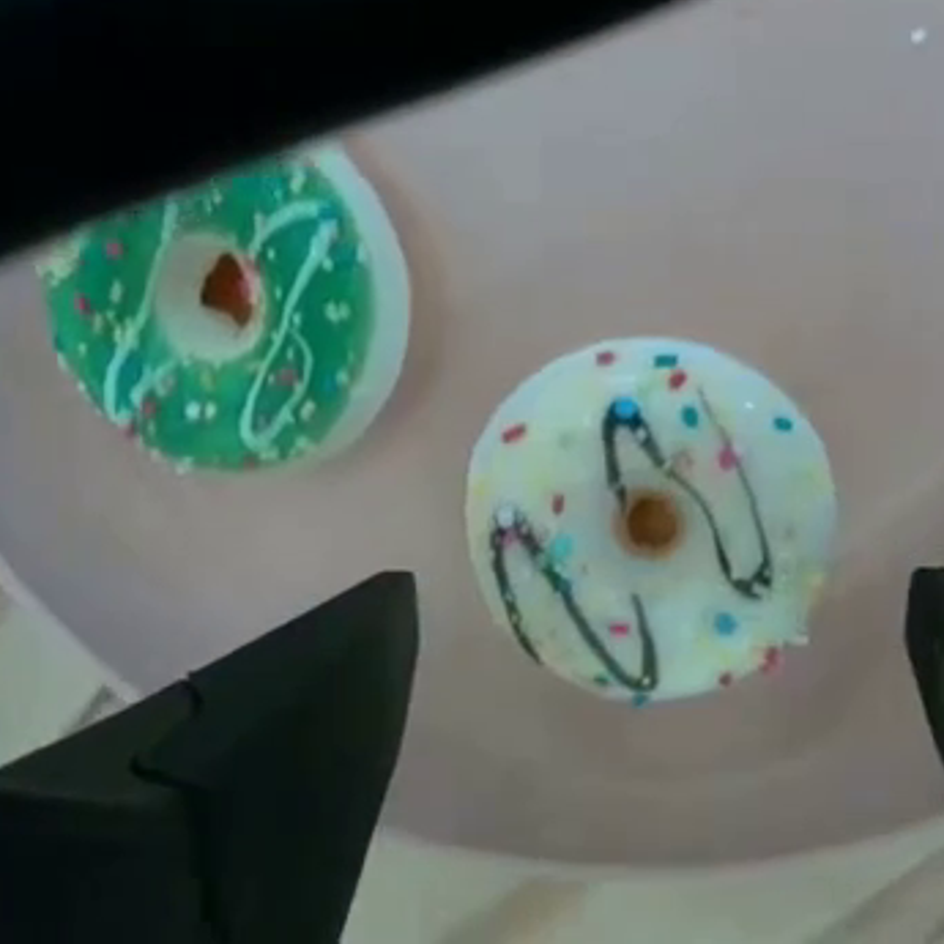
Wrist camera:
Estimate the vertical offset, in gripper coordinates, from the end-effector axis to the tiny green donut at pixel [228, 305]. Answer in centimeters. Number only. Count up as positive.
3.5
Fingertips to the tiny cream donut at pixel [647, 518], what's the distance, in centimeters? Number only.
1.2
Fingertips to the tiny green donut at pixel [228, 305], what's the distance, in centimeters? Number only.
7.1
